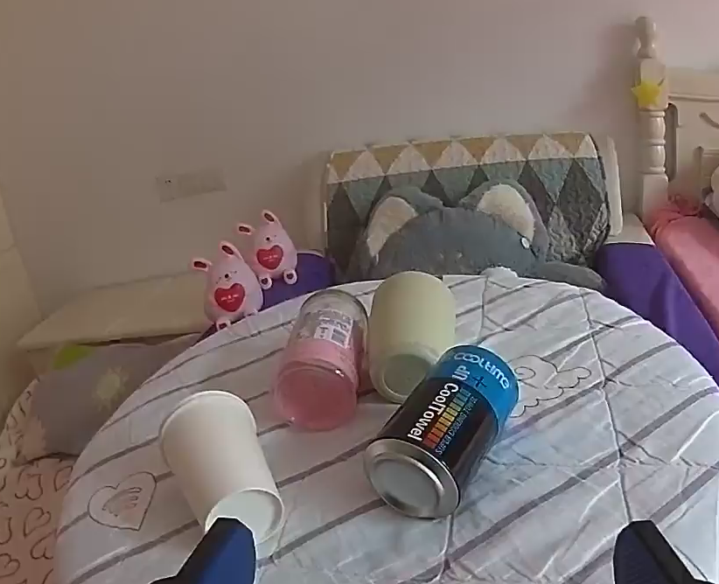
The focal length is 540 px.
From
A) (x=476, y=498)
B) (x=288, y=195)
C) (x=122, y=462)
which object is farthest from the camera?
(x=288, y=195)

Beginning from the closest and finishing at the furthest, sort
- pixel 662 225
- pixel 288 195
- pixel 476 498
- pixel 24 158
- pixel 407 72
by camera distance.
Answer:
pixel 476 498 < pixel 662 225 < pixel 407 72 < pixel 288 195 < pixel 24 158

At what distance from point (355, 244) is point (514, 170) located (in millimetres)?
408

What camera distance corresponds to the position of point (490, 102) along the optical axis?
4.269 ft

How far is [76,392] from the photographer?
1.239 meters

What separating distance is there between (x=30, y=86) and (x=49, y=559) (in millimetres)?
1614

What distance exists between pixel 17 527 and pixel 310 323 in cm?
106.0

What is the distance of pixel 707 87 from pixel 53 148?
6.731ft

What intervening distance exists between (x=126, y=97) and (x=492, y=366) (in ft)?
5.368

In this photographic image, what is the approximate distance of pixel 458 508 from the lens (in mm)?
309

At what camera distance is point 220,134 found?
153.5 centimetres

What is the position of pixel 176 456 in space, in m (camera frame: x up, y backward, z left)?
(-0.105, -0.337, 0.125)

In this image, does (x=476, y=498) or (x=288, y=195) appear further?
(x=288, y=195)

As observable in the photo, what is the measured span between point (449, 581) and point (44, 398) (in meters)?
1.381

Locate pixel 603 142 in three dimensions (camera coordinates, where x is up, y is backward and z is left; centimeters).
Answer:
(38.6, -118.8, -57.2)

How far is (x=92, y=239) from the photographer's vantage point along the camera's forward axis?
182.8 cm

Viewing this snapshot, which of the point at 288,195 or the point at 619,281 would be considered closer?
the point at 619,281

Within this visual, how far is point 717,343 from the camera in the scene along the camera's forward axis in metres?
0.669

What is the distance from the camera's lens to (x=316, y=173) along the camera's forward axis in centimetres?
136.8

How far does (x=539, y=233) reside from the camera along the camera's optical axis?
110.5cm

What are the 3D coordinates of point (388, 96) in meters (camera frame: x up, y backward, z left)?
(0.520, -1.368, -0.064)

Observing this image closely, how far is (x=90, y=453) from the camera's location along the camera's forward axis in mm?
447

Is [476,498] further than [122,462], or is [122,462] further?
[122,462]
